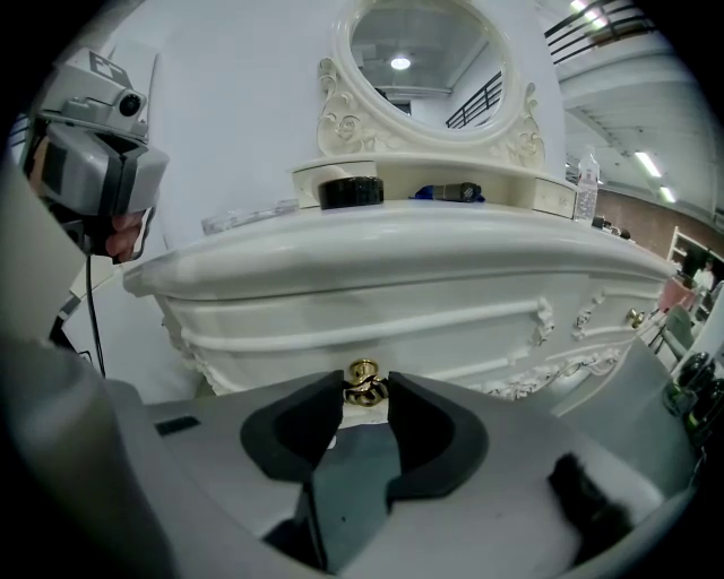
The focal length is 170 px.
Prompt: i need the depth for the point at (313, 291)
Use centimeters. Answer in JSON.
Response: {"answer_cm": 8.3}

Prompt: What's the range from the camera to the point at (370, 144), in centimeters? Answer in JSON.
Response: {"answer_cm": 35.1}

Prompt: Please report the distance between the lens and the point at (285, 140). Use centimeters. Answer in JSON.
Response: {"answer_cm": 35.4}

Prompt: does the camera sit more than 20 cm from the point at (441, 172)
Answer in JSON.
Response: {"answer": true}

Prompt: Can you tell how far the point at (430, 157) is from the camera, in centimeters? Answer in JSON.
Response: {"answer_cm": 27.2}

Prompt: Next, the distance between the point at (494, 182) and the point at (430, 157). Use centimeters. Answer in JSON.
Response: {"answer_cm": 23.2}

